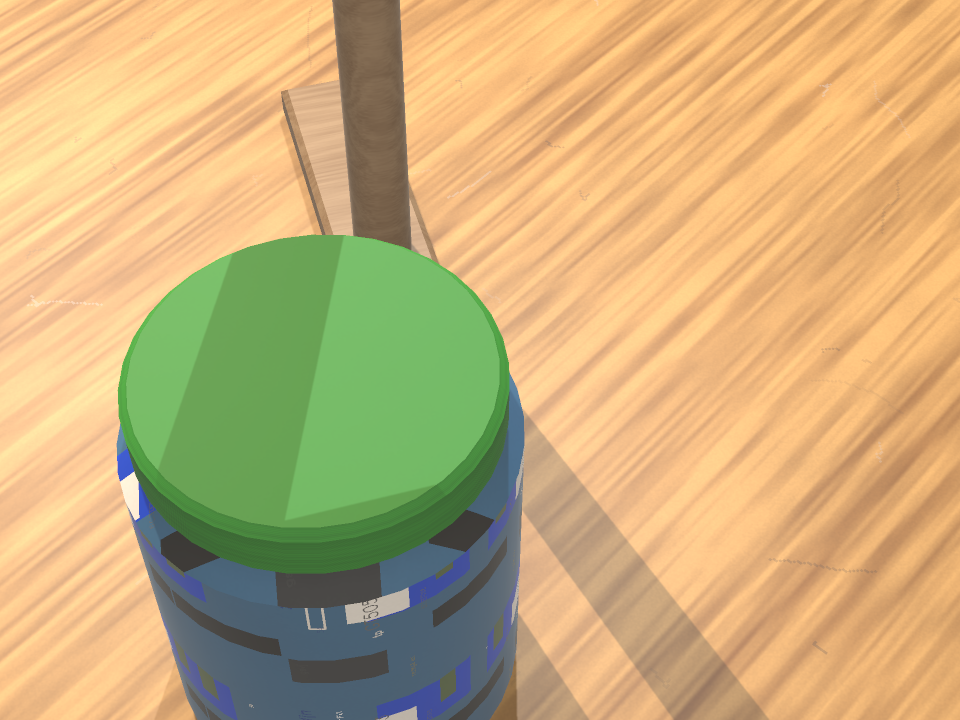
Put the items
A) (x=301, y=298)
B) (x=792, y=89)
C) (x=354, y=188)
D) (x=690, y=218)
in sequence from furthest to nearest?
(x=792, y=89) > (x=690, y=218) > (x=354, y=188) > (x=301, y=298)

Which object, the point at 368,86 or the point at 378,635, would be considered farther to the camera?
the point at 368,86

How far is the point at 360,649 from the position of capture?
31.8cm

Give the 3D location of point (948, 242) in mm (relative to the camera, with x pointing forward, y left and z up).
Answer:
(491, -146, 37)

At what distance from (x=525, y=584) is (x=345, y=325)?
120 mm

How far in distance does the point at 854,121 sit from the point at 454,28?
0.466 ft

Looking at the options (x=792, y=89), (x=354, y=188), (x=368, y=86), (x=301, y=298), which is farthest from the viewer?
(x=792, y=89)

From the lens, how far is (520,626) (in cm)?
40.7

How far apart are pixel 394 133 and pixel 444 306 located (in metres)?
0.115

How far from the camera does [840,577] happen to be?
416 millimetres

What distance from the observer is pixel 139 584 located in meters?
0.414

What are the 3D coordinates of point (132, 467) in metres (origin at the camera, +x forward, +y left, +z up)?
(0.320, 0.071, -0.022)

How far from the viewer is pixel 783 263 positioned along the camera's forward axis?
48.6cm

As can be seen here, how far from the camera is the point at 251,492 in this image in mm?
296

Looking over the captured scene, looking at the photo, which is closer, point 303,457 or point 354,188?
point 303,457

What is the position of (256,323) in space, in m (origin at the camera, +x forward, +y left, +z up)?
(0.322, 0.046, 0.007)

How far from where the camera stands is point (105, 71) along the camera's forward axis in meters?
0.541

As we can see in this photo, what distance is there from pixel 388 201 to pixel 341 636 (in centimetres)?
16.6

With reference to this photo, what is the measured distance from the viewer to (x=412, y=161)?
20.23 inches

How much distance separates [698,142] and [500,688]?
0.707 feet

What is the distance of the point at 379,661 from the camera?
0.324 m

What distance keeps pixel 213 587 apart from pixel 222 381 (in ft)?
0.133

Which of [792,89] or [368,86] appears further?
[792,89]
